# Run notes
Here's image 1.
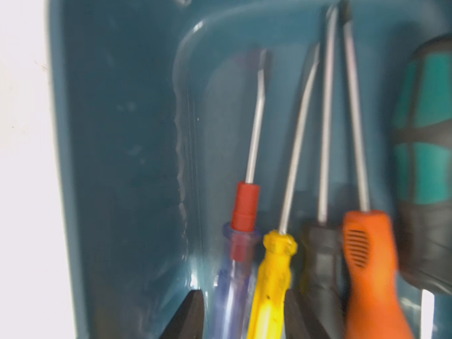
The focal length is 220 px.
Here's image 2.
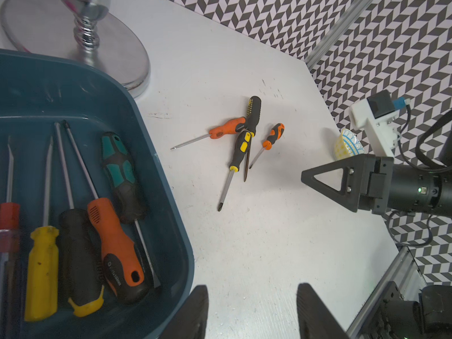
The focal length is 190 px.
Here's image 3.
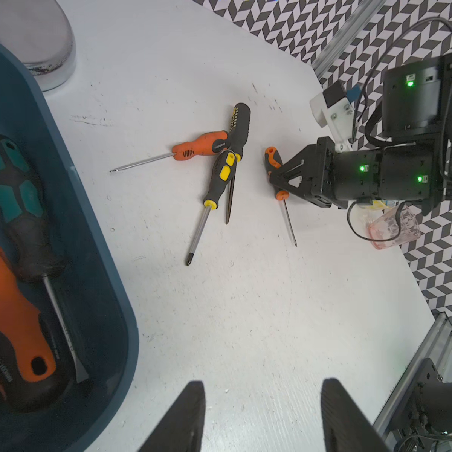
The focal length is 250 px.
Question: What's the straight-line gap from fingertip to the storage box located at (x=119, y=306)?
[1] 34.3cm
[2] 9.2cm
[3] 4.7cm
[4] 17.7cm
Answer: [2]

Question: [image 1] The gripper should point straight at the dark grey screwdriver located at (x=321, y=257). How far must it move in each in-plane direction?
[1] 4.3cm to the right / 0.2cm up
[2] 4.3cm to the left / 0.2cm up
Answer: [1]

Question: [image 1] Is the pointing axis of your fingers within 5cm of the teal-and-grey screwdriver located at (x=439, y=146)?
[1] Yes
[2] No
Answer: [2]

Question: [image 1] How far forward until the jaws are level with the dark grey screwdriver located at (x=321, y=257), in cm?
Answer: 1.6cm

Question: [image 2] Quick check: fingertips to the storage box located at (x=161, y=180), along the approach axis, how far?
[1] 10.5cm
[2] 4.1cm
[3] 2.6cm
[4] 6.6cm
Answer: [1]

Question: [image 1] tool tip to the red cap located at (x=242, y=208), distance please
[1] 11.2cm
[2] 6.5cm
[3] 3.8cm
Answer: [3]

